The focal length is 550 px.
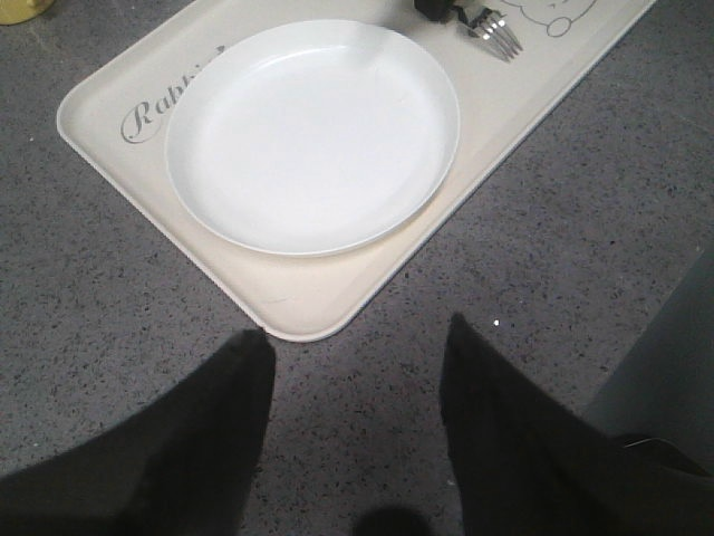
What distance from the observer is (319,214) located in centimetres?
32.9

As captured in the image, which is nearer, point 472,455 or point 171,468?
point 171,468

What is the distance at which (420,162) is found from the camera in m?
0.339

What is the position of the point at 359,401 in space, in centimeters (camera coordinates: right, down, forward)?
(0.1, 8.0, 27.7)

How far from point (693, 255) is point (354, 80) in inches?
9.15

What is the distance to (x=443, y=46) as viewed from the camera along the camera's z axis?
38.8 cm

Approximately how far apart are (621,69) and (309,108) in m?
0.208

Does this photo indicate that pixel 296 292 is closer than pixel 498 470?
No

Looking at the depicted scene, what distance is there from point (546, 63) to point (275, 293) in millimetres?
238

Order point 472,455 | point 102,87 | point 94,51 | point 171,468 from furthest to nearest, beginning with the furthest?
point 94,51
point 102,87
point 472,455
point 171,468

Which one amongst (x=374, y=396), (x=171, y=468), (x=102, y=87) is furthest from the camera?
(x=102, y=87)

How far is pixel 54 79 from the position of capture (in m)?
0.412

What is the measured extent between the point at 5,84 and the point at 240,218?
0.777 ft

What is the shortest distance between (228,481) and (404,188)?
0.257 metres

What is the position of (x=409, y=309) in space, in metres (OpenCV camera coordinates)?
(0.028, 0.036, 0.298)

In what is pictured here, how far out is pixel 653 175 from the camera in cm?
32.3

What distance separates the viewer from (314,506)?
256 mm

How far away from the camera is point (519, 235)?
0.313 m

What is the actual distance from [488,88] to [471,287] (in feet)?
0.476

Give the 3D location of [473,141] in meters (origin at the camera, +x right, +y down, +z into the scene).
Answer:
(0.073, -0.064, 0.347)

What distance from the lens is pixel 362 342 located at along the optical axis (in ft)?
0.956

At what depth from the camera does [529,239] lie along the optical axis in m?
0.311

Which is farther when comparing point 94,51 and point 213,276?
point 94,51
